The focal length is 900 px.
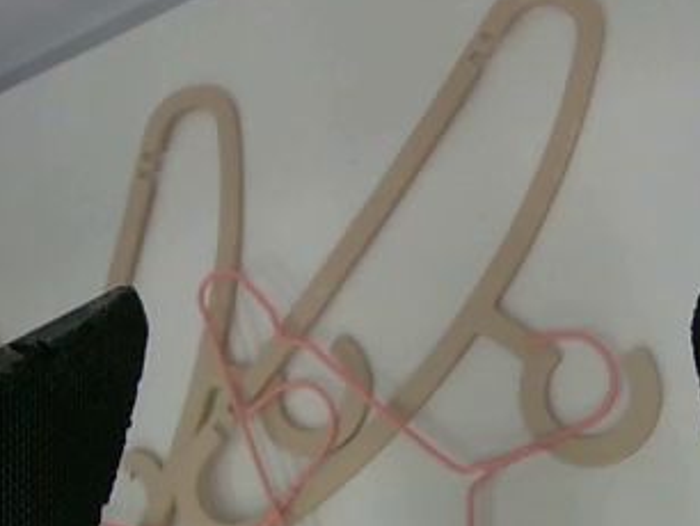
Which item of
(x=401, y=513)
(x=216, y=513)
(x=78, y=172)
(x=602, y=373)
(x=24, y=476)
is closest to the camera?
(x=24, y=476)

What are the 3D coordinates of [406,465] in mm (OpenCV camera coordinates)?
(34, 118, 538)

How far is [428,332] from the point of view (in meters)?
0.554

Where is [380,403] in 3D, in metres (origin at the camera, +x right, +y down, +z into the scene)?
(0.020, 0.085, 0.556)

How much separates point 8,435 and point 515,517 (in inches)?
16.98

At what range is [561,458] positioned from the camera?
0.494 meters

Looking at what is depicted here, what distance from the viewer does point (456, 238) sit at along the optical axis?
0.562m

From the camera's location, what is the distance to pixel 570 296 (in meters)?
0.517

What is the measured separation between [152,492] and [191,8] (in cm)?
38.1

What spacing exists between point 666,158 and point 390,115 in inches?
7.61

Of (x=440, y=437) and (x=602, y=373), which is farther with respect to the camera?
(x=440, y=437)

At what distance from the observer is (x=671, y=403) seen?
47.4 cm

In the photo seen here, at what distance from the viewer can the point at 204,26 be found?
72.4 centimetres

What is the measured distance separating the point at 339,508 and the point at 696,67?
13.41 inches

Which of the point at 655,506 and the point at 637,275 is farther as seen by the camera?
the point at 637,275

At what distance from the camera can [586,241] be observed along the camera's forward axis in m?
0.521

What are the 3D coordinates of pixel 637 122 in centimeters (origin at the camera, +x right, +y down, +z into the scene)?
(17.4, -8.5, 52.5)

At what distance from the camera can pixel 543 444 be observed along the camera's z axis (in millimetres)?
497

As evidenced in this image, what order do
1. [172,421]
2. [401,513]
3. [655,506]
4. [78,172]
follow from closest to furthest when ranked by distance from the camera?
[655,506]
[401,513]
[172,421]
[78,172]

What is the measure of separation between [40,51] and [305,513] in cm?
50.2

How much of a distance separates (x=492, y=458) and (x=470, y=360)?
0.192 ft

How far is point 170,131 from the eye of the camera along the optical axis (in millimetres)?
705
